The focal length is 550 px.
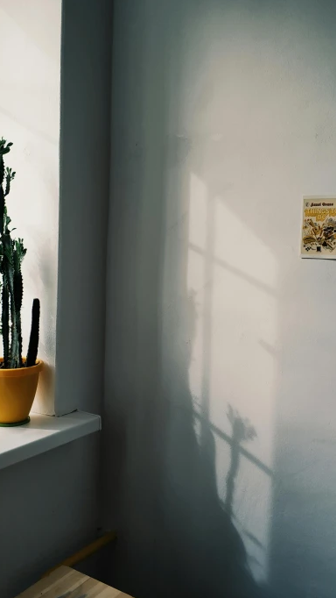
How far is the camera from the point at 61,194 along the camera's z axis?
1.78m

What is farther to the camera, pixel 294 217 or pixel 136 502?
pixel 136 502

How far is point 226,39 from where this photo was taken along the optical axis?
171 centimetres

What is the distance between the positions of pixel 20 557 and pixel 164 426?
1.97ft

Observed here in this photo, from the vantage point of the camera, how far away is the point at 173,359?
6.22 ft

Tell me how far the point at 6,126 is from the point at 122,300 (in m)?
0.72

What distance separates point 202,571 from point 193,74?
1636 millimetres

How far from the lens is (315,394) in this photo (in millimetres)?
1627

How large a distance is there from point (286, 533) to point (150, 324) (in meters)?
0.78

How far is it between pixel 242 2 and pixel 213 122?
371mm

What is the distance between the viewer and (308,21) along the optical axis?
61.7 inches

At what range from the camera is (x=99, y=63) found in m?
1.90

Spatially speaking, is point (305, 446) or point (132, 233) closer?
point (305, 446)

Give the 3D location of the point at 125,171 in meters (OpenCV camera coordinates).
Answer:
(-0.15, -0.45, 1.95)

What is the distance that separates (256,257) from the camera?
170 centimetres

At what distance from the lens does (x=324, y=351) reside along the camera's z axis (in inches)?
63.3

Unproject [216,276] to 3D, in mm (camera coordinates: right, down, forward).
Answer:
(157, -73, 1783)

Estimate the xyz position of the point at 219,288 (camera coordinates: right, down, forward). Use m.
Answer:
(0.16, -0.04, 1.78)

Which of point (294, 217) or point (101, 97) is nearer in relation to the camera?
point (294, 217)

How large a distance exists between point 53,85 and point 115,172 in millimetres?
368

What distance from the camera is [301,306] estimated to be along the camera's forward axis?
163cm
